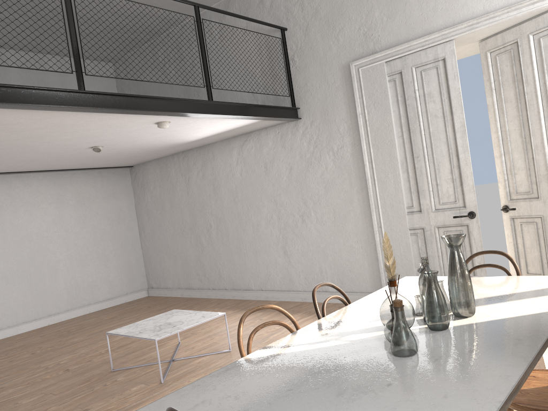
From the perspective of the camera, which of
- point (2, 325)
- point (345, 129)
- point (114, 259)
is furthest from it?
point (114, 259)

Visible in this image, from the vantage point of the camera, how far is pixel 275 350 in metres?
2.14

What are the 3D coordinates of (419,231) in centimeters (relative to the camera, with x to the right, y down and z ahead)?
(166, 25, 540)

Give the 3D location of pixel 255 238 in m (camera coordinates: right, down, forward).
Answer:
(-0.27, 0.43, 7.04)

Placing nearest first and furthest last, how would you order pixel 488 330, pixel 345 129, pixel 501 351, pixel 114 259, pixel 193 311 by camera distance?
pixel 501 351
pixel 488 330
pixel 193 311
pixel 345 129
pixel 114 259

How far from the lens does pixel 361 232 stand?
5852 millimetres

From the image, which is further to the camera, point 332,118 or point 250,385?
point 332,118

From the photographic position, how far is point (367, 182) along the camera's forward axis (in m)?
5.66

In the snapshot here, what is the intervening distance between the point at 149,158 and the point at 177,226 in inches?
49.1

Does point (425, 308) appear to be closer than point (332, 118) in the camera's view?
Yes

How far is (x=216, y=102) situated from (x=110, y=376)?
2.97 metres

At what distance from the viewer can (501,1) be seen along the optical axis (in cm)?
456

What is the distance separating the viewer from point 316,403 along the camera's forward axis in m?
1.54

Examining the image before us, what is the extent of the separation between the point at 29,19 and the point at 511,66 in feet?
20.4

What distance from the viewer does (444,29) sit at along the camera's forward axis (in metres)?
4.93

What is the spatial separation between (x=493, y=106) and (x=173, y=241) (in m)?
5.52

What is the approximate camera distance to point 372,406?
1.46 meters

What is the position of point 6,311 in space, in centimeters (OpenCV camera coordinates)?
(-404, 154, 715)

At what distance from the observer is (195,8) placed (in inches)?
199

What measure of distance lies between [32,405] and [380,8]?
209 inches

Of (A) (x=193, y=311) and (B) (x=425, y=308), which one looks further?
(A) (x=193, y=311)

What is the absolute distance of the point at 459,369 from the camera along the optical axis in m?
1.64

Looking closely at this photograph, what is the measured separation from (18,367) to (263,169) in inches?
153
